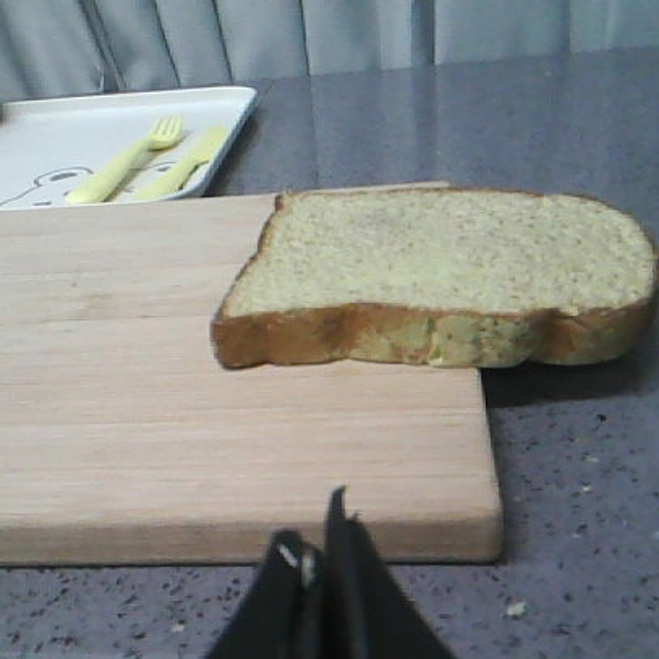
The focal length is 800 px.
(1) If the gripper moves 0.2 metres in the direction it points, is it still short of the wooden cutting board @ column 13, row 397, or not?
Solution: No.
(2) gripper to the wooden cutting board @ column 13, row 397: go left or go right?
Solution: It's left for the wooden cutting board @ column 13, row 397.
